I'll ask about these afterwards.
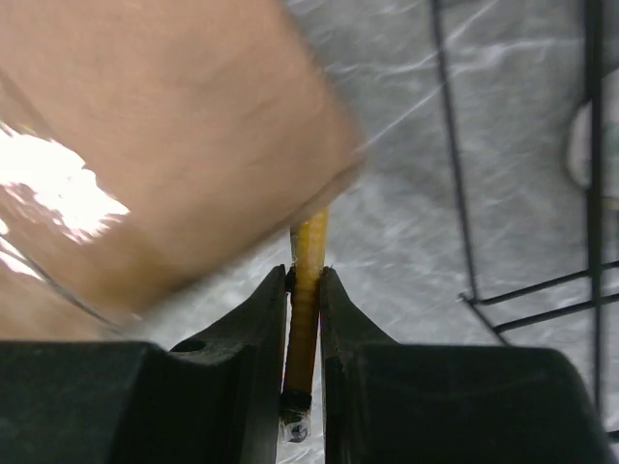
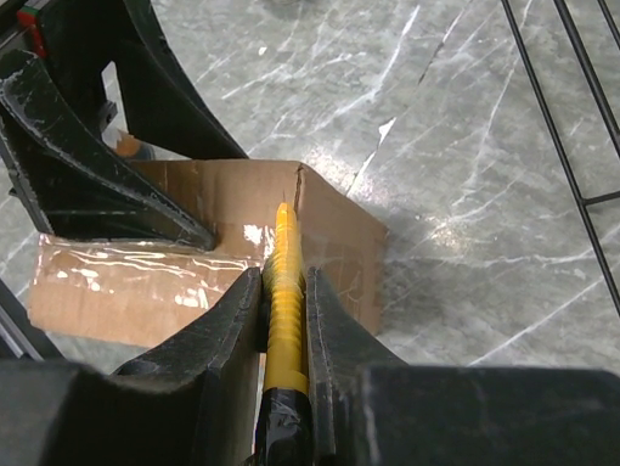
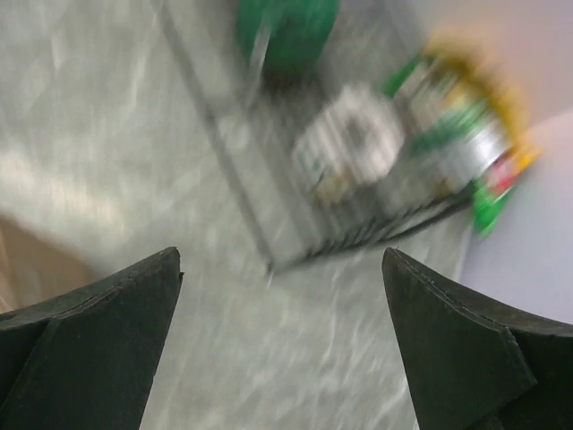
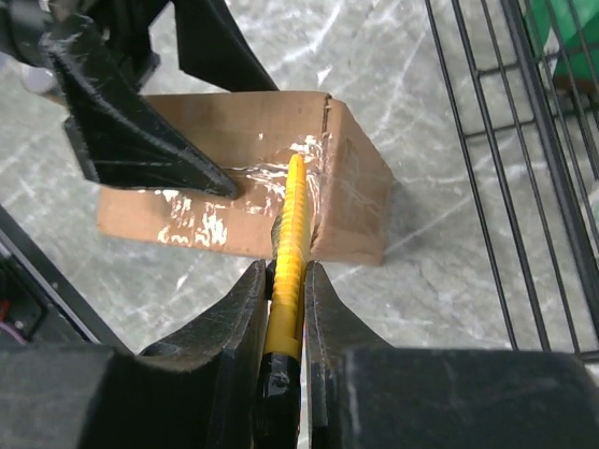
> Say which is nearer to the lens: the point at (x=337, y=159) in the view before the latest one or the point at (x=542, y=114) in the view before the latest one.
the point at (x=337, y=159) in the view before the latest one
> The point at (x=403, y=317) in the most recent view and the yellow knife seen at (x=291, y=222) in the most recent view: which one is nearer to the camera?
the yellow knife seen at (x=291, y=222) in the most recent view
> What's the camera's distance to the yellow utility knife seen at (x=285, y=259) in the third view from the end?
14.9cm
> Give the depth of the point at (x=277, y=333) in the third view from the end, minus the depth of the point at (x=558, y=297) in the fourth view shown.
-27.3cm
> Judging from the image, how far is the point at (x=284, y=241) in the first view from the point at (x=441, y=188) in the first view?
12.5cm
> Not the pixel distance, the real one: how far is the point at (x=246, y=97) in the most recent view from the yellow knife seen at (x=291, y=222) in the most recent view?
14.3cm
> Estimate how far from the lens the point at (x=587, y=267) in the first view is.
31.1cm
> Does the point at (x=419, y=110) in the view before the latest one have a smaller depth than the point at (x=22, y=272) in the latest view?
yes
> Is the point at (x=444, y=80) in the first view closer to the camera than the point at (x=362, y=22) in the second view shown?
yes
